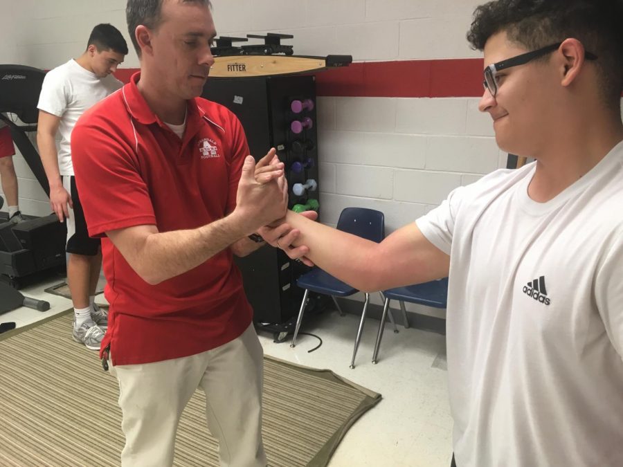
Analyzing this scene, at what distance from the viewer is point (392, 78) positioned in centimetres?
285

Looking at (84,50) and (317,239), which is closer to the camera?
(317,239)

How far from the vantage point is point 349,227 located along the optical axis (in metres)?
3.10

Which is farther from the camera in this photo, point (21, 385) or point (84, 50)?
point (84, 50)

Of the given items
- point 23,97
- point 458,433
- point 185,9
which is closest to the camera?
point 458,433

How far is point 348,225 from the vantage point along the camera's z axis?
3109 mm

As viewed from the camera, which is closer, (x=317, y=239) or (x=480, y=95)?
(x=317, y=239)

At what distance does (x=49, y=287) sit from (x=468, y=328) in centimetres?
380

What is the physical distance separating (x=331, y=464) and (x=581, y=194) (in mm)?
1700

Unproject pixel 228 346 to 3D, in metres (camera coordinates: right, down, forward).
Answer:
(-0.27, 0.36, 1.55)

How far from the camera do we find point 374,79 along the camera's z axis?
2904 millimetres

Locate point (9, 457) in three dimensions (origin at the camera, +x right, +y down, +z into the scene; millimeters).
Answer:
(-1355, 1006, 2162)

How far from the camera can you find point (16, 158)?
4.80m

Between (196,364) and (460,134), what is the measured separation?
78.7 inches

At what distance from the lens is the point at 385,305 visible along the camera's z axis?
2795 mm

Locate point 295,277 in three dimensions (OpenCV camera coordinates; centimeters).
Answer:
(-10, 29, 313)

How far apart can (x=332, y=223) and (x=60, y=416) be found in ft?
6.36

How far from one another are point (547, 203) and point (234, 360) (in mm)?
1065

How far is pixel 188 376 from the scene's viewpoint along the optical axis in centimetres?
149

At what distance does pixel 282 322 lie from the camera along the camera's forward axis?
3.06m

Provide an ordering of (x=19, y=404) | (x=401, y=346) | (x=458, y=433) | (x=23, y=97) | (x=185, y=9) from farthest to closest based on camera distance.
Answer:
(x=23, y=97) > (x=401, y=346) > (x=19, y=404) > (x=185, y=9) > (x=458, y=433)

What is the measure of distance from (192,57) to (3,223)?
3278 millimetres

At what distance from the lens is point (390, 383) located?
262 centimetres
